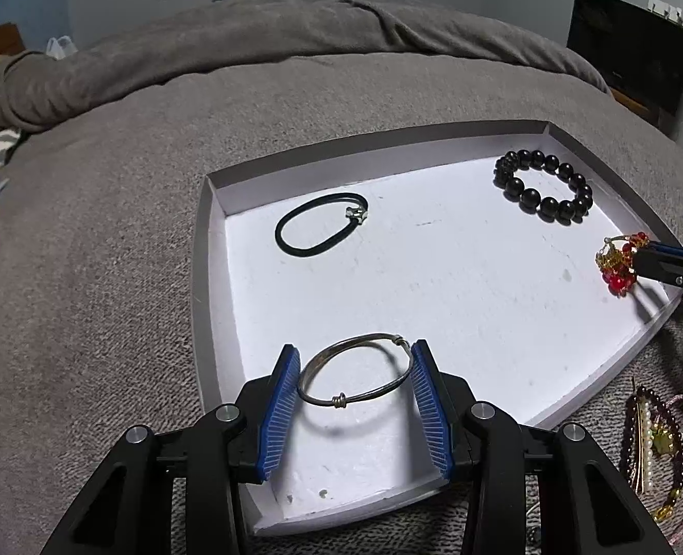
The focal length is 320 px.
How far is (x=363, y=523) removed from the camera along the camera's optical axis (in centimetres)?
8.7

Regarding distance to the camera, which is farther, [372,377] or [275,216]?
[275,216]

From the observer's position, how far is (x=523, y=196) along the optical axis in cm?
19.7

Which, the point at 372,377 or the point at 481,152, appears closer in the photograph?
the point at 372,377

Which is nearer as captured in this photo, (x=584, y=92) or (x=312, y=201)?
(x=312, y=201)

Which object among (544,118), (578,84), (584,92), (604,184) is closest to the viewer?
(604,184)

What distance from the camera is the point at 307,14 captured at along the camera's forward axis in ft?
1.629

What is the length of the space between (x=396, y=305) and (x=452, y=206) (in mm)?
92

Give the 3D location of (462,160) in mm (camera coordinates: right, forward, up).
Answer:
(97, 231, 94)

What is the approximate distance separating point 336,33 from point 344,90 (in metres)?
0.284

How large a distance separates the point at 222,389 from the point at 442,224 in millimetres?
156

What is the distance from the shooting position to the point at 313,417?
11.9 cm

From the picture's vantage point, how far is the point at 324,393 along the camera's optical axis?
126 mm

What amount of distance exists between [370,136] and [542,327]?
162 mm

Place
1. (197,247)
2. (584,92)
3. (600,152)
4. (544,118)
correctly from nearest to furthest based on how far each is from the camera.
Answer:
(197,247) < (600,152) < (544,118) < (584,92)

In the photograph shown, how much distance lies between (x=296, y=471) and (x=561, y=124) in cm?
48.5

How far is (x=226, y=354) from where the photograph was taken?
4.96 inches

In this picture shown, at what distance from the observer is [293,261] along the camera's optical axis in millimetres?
177

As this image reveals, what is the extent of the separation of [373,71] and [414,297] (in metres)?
0.435

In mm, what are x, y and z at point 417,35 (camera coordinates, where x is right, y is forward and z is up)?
(155, 515, 512)

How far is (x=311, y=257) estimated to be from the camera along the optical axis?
0.584ft

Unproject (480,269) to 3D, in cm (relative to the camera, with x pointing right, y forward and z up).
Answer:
(7.8, 16.7, 0.5)

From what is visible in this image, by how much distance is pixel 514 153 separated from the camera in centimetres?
22.8
